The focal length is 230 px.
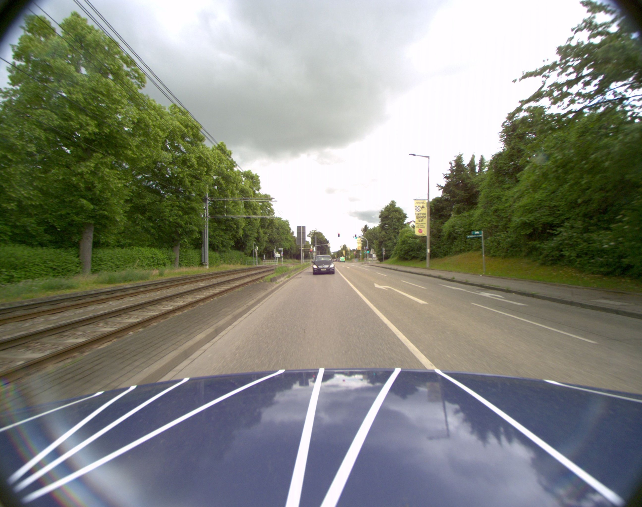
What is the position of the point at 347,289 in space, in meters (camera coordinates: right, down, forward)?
(1.19, 1.56, 10.66)

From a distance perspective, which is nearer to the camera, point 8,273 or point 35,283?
point 35,283

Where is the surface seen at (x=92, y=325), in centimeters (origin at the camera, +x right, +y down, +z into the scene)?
(-552, 166, 540)

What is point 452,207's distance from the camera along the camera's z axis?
948 inches

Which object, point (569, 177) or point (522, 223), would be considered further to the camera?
point (522, 223)

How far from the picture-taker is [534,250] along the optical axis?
13.3 meters

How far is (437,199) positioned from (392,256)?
59.6 feet

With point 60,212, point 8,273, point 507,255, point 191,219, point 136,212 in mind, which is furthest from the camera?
point 191,219

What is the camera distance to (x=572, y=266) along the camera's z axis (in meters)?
10.8

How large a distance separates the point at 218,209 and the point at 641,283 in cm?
3147

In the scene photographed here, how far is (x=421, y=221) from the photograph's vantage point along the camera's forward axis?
878 inches

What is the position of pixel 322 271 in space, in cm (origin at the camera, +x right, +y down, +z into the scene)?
(5, 118, 1759)

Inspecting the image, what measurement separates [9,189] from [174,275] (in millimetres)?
8692

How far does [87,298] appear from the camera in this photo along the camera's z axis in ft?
28.8

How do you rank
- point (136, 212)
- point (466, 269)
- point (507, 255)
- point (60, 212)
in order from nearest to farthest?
point (60, 212)
point (507, 255)
point (466, 269)
point (136, 212)

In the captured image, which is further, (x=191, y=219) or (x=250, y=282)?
(x=191, y=219)

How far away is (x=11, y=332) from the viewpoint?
5260 millimetres

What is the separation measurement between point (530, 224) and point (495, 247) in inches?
166

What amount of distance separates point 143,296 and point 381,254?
41755 millimetres

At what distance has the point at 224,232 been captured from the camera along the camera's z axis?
28892mm

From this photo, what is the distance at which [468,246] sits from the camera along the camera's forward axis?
20080 mm

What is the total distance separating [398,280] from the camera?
1397cm

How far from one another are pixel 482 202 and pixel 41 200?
28519 mm
